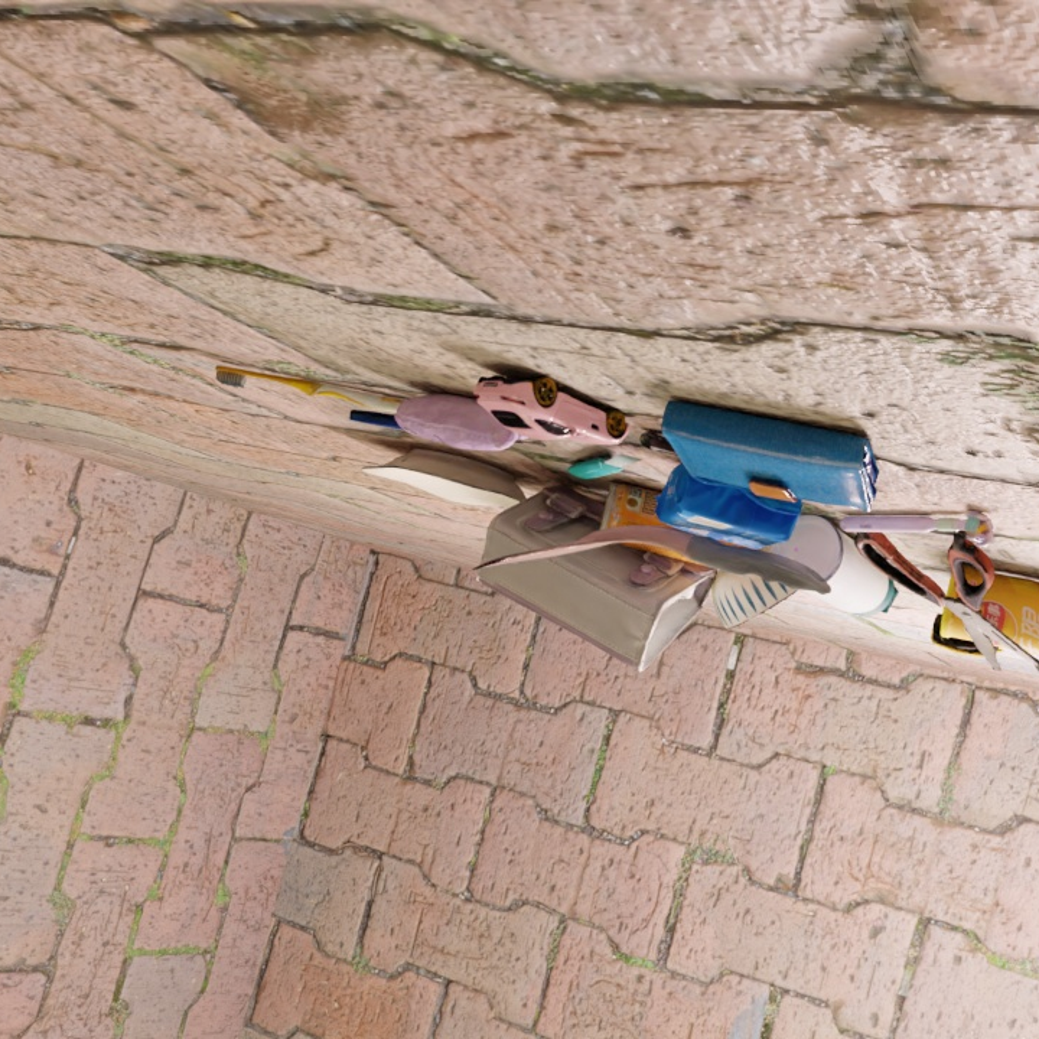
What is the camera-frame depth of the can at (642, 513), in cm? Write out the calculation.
Opposite edges: (609, 484), (697, 562)
True span across the line of sight ≈ 11.2 cm
Span in the image = √((697 − 609)² + (562 − 484)²) = 118 px
Focal length ≈ 1320 px
Depth = focal length × true span / span in the image = 1320 × 11.2 / 118 = 125.3 cm
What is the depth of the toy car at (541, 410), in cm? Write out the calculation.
Opposite edges: (479, 406), (625, 414)
True span across the line of sight ≈ 9.9 cm
Span in the image = √((625 − 479)² + (414 − 406)²) = 146 px
Depth = focal length × true span / span in the image = 1320 × 9.9 / 146 = 89.5 cm
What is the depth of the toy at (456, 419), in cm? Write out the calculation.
Opposite edges: (394, 414), (519, 436)
True span across the line of sight ≈ 9.6 cm
Span in the image = √((519 − 394)² + (436 − 414)²) = 127 px
Depth = focal length × true span / span in the image = 1320 × 9.6 / 127 = 99.8 cm
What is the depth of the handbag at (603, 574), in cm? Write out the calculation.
Opposite edges: (486, 531), (688, 628)
True span across the line of sight ≈ 22.3 cm
Span in the image = √((688 − 486)² + (628 − 531)²) = 224 px
Depth = focal length × true span / span in the image = 1320 × 22.3 / 224 = 131.4 cm
